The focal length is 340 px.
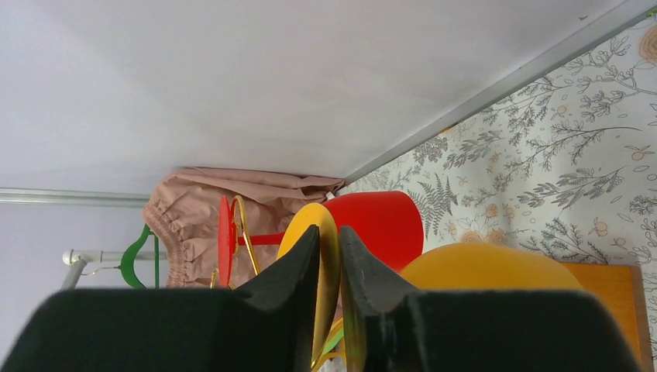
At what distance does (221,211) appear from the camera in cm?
27.3

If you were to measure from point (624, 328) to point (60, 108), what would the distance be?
0.690 m

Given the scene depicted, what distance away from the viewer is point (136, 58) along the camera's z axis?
371 millimetres

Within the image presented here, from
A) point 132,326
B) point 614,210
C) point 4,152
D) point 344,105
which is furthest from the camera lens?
point 4,152

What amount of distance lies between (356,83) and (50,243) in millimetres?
806

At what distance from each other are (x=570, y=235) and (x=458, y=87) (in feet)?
0.775

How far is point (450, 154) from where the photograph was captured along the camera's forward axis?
51.6 centimetres

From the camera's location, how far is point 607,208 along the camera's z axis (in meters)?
0.326

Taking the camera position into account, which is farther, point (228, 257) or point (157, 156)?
point (157, 156)

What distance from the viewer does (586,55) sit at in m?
0.353

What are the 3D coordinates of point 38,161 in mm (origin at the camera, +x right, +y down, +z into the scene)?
(-546, -53, 617)

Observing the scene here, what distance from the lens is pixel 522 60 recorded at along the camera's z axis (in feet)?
1.356

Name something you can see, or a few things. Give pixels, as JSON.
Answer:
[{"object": "yellow wine glass", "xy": [480, 267]}]

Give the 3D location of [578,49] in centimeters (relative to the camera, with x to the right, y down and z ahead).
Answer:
(26.8, -15.3, 36.0)

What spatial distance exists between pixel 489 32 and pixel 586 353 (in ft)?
1.350

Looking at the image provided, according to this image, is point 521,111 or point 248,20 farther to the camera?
point 521,111

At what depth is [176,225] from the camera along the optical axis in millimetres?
679

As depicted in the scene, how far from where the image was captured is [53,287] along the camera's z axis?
2.470 feet
